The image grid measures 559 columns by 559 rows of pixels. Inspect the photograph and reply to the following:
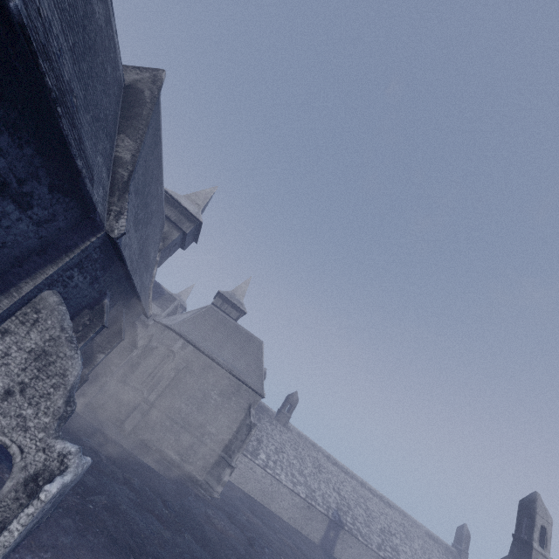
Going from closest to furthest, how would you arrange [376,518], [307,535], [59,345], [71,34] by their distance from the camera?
[71,34] < [59,345] < [307,535] < [376,518]

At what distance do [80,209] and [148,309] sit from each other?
13.6m

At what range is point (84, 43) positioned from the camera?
6352 millimetres

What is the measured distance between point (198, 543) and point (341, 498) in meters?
31.3

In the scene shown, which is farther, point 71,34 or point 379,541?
point 379,541

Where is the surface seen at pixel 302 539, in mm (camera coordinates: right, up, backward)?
(2377, -26685, -28703)

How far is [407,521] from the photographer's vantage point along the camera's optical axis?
41.5m

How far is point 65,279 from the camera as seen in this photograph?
883 cm

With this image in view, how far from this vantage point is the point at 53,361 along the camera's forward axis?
774 cm

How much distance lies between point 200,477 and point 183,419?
4.16 meters

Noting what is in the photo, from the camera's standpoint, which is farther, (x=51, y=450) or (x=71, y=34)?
(x=51, y=450)

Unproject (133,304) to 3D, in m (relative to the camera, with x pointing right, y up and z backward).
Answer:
(-8.87, -1.51, -16.94)

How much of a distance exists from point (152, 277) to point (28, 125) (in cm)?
1694

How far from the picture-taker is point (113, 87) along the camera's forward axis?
929 cm

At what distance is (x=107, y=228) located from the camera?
891cm

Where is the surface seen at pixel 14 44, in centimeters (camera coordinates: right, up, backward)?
(-411, 363, -433)

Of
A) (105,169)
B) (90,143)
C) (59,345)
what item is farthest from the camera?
(105,169)

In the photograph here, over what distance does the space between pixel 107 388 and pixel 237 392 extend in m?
9.65

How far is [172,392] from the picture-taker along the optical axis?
2245cm

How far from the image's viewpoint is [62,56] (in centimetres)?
524

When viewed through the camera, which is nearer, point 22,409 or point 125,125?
point 22,409

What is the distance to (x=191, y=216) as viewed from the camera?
77.0 feet

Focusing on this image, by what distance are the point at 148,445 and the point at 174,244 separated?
50.8ft
